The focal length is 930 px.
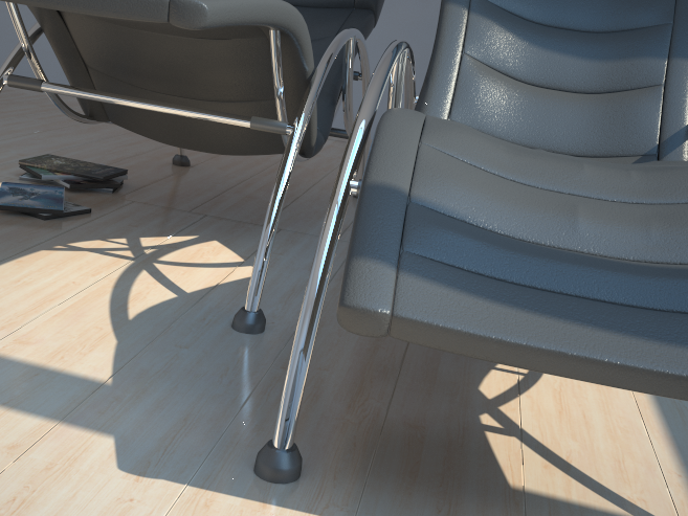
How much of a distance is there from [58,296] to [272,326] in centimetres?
48

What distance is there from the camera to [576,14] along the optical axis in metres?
2.48

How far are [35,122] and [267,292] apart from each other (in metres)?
2.39

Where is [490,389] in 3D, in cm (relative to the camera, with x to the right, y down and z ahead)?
(30, 27, 193)

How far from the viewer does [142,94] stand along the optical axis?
2488 mm

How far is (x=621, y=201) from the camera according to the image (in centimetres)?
151

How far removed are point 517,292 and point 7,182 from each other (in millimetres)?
2113

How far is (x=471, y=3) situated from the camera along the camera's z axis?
8.07ft

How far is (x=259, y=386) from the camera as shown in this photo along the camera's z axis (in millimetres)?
1766

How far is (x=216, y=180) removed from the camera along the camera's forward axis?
3.60 m

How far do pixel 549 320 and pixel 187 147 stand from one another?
1671 millimetres

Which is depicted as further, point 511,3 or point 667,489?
point 511,3

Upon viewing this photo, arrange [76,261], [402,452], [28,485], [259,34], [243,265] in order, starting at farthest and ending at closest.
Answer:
[243,265]
[76,261]
[259,34]
[402,452]
[28,485]

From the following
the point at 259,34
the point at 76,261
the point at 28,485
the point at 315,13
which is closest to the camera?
the point at 28,485

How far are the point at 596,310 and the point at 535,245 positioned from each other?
0.16m

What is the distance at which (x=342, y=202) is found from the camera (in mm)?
1554

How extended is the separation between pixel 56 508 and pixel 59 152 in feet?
8.60

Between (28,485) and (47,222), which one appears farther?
(47,222)

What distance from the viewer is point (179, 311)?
2101mm

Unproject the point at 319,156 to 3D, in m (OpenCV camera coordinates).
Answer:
(-0.12, -0.50, 4.58)

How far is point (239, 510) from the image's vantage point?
4.40 ft

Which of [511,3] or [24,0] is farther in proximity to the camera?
[511,3]

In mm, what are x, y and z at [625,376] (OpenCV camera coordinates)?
(352, 147, 1168)
